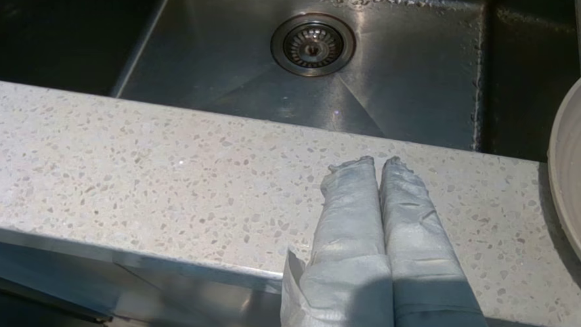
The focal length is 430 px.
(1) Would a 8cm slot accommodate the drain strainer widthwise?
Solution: Nope.
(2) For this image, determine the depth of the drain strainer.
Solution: 60.3cm.
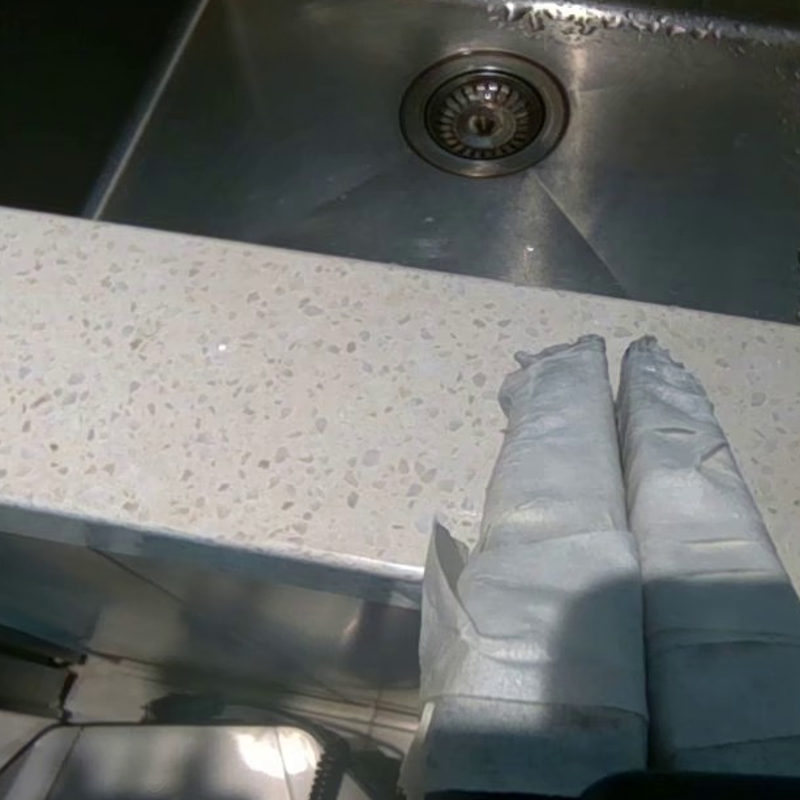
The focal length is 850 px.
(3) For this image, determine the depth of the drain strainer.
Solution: 60.2cm.
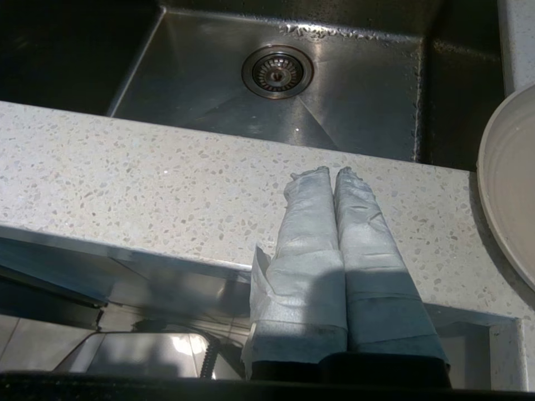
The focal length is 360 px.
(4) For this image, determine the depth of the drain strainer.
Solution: 60.2cm.
